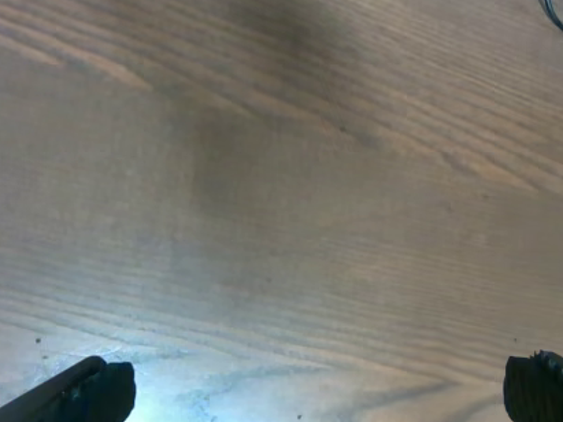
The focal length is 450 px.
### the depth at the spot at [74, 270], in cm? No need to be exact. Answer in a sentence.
It's 31 cm away.

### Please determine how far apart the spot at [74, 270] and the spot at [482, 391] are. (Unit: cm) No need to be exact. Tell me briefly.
About 33 cm, straight-line.

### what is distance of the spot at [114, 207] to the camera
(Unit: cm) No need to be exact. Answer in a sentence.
It's about 32 cm away.

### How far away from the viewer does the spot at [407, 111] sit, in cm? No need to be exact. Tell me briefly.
Close to 38 cm.

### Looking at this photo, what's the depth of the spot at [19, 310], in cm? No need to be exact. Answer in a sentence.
The spot at [19, 310] sits about 31 cm away.

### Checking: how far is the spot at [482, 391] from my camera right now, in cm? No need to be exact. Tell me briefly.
36 cm from the camera.

